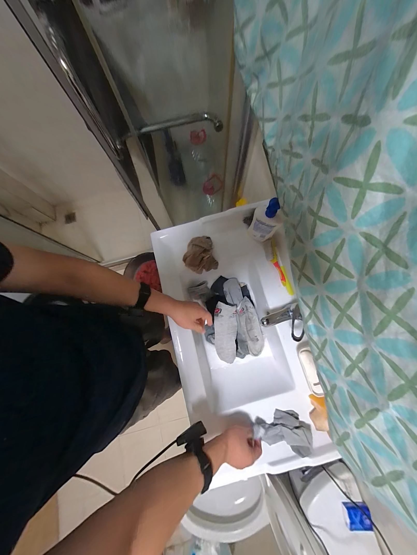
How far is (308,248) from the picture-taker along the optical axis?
0.710ft

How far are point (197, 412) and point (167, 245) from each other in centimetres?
57.4

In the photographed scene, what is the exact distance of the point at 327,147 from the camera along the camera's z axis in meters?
0.17

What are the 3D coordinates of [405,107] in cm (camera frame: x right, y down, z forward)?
(11.6, -10.0, 10.5)

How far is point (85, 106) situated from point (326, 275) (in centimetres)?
74.7

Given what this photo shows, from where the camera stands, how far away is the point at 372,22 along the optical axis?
122 mm

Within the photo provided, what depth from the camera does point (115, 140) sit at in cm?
59.8

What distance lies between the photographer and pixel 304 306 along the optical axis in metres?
0.25

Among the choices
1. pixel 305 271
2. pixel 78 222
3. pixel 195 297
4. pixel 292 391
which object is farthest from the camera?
pixel 78 222

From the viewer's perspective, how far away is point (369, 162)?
13.0cm

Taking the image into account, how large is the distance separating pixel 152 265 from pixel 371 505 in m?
1.57

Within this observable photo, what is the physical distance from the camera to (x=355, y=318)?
176 millimetres

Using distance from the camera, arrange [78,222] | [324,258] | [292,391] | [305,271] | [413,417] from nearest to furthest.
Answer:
[413,417] → [324,258] → [305,271] → [292,391] → [78,222]

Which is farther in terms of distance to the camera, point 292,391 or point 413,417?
point 292,391

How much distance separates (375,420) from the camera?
0.547 ft

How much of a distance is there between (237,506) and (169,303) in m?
1.27

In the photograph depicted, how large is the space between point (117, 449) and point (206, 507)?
65.5cm

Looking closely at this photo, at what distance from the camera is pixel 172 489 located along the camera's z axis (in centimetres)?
33.2

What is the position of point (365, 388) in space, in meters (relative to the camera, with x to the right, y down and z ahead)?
(0.153, 0.108, 0.174)

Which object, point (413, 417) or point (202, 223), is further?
point (202, 223)

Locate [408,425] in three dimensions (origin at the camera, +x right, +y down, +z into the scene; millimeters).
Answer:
(157, 116, 140)

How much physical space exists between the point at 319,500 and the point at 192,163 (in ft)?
6.05

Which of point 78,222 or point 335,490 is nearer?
point 335,490
